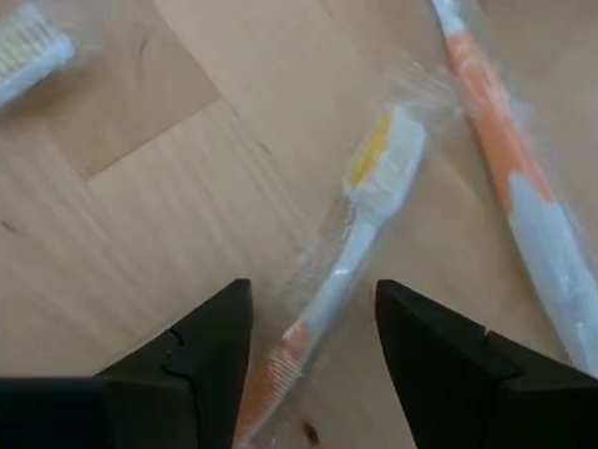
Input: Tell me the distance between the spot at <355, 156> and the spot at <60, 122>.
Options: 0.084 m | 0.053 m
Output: 0.084 m
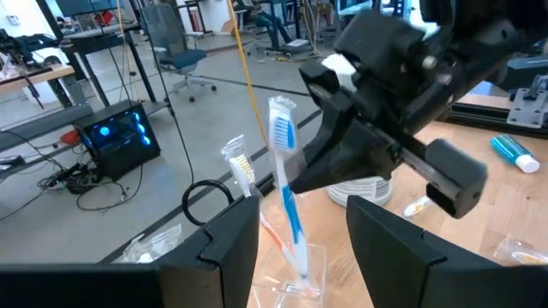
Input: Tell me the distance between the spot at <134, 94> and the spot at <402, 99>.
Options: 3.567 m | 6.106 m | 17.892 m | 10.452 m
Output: 3.567 m
